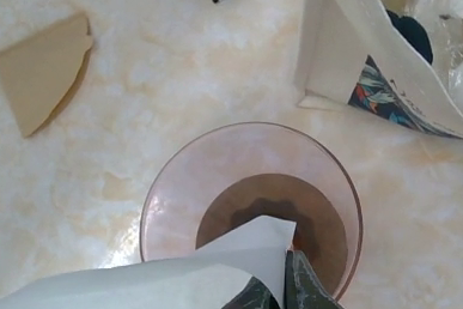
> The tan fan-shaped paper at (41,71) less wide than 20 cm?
yes
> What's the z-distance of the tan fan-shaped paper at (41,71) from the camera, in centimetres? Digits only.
51.3
